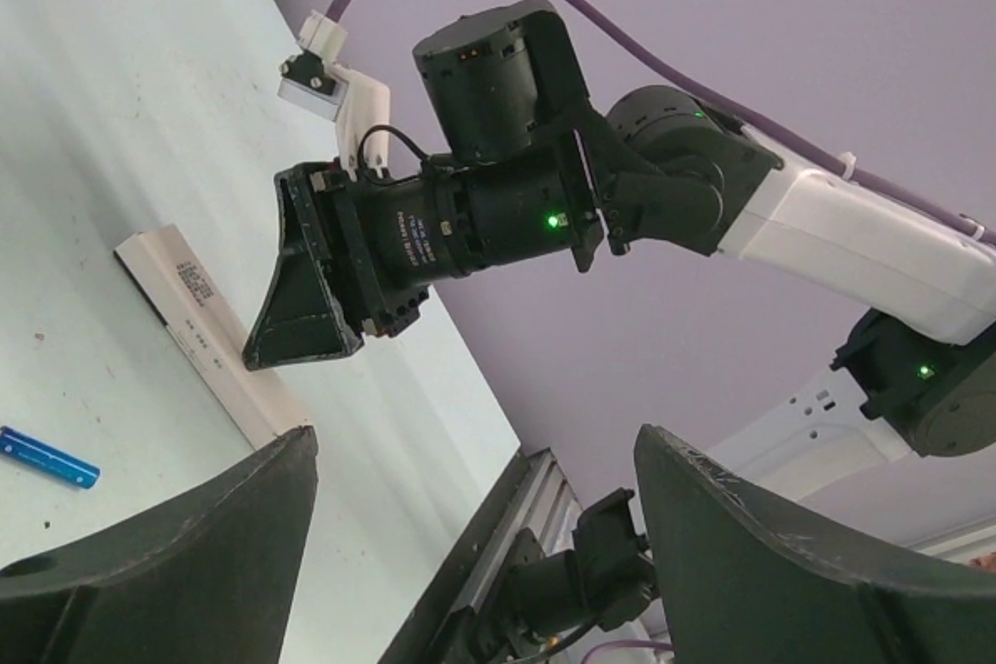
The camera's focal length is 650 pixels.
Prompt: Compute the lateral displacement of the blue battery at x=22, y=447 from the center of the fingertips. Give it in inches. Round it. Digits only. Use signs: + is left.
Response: 7

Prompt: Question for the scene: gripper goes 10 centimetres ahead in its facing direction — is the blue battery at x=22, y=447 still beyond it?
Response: no

